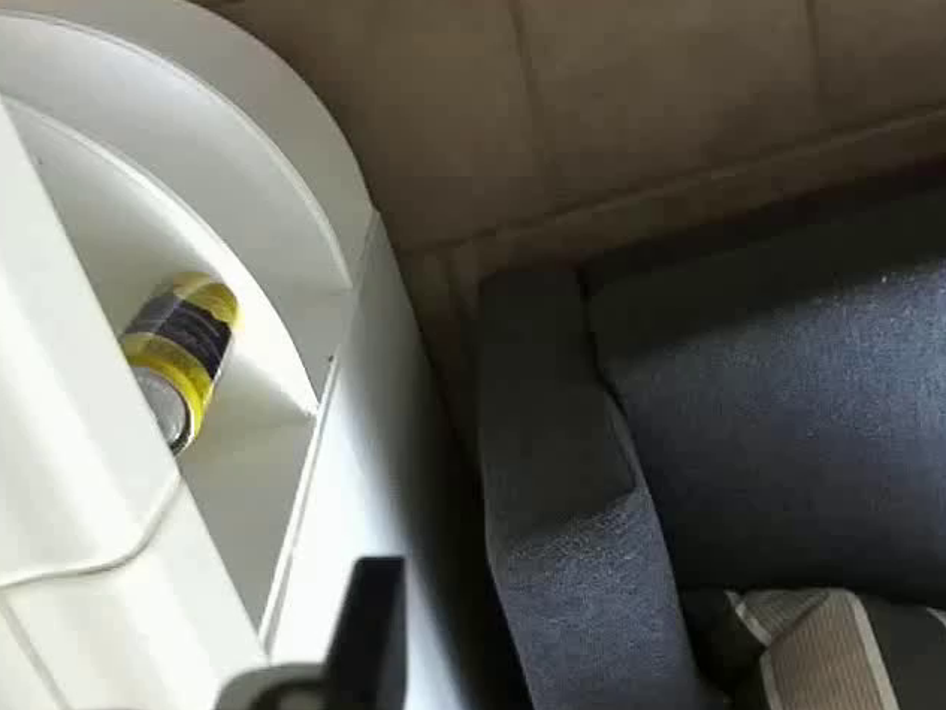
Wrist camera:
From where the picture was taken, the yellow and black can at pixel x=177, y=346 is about 22.6 inches away.
